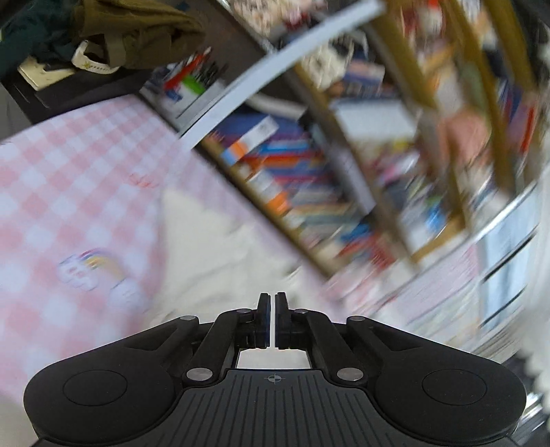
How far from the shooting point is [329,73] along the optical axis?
507mm

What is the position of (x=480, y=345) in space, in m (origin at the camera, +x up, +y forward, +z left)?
(-1.510, 2.466, -2.843)

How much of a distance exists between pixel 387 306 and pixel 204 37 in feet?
5.471

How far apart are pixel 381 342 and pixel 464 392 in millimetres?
34

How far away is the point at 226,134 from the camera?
23.98 inches

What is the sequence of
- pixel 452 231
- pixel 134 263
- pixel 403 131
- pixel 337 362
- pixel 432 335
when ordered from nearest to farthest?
pixel 337 362
pixel 134 263
pixel 403 131
pixel 452 231
pixel 432 335

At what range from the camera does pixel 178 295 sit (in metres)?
0.282

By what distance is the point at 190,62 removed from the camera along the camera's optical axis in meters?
0.460

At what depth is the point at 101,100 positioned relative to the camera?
33.6 cm

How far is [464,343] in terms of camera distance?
7.606 ft

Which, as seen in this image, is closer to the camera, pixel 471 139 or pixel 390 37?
pixel 390 37

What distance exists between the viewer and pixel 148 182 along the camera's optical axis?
1.167 feet

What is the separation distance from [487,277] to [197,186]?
220.8cm

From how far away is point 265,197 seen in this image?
27.17 inches

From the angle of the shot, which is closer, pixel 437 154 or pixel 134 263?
pixel 134 263

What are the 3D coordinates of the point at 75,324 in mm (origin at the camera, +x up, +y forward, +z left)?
(-73, 155, 166)

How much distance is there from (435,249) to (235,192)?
2.694 feet

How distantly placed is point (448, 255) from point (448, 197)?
0.273m

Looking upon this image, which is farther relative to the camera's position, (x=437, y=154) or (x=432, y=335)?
(x=432, y=335)

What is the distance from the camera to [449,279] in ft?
4.790

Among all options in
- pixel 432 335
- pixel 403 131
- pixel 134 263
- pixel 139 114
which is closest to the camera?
pixel 134 263

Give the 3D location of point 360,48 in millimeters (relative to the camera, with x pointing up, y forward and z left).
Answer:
(467, 485, -210)

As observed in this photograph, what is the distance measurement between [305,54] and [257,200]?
1.304 ft
